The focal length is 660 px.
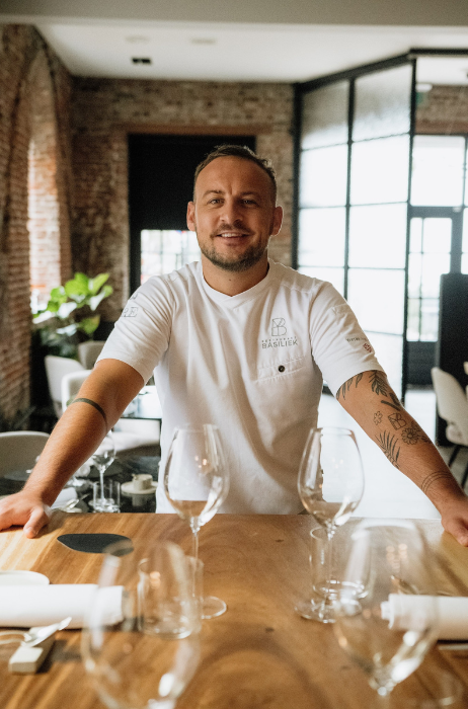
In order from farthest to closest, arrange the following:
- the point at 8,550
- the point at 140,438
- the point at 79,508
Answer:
the point at 140,438 > the point at 79,508 > the point at 8,550

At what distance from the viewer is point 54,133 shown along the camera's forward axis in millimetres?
6312

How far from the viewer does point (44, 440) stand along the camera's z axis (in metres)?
2.45

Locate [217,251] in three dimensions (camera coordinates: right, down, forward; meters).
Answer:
(-0.05, -0.29, 1.82)

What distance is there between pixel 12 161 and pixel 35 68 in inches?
45.0

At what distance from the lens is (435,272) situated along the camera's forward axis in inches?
322

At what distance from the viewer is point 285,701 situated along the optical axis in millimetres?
683

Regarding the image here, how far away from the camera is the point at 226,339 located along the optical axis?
177 centimetres

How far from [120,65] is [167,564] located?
7.04 m

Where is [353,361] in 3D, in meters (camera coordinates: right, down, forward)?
(0.29, 0.02, 1.61)

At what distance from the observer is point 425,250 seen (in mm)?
8172

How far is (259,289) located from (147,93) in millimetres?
6238

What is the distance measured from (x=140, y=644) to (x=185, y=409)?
124 centimetres

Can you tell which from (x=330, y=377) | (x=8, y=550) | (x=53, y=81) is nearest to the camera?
(x=8, y=550)

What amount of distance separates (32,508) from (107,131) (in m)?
6.85

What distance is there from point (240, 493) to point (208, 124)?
644 cm

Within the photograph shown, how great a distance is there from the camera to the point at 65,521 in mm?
1209

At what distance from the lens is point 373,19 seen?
420 cm

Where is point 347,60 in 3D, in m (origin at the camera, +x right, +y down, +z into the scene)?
(1.13, -2.92, 6.52)

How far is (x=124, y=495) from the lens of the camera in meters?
2.20

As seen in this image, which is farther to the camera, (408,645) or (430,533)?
(430,533)

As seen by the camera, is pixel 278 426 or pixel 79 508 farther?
pixel 79 508

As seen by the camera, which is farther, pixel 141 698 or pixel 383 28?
pixel 383 28
